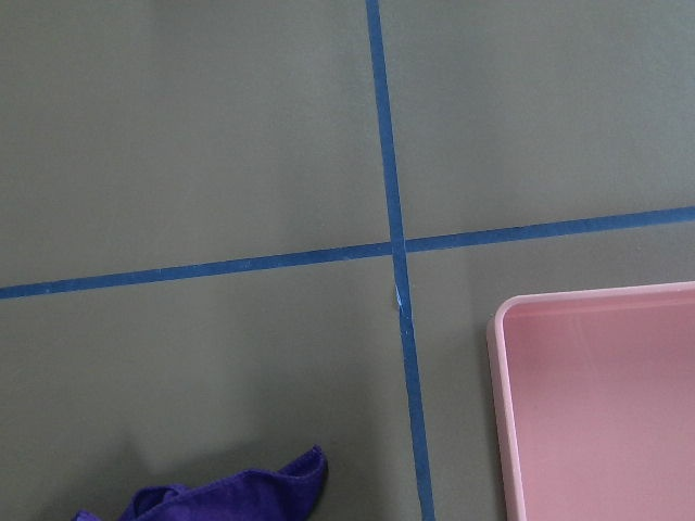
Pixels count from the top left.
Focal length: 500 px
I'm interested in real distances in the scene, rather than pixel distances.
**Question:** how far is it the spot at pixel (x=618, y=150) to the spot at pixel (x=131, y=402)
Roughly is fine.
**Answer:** 16 in

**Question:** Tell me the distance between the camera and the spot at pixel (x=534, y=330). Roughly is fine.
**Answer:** 14 in

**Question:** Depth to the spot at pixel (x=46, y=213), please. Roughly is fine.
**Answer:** 17 in

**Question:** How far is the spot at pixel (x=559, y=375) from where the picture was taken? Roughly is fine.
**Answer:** 14 in

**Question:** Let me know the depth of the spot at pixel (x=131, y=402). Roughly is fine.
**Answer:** 16 in

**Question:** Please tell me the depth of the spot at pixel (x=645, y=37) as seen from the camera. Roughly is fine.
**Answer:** 15 in

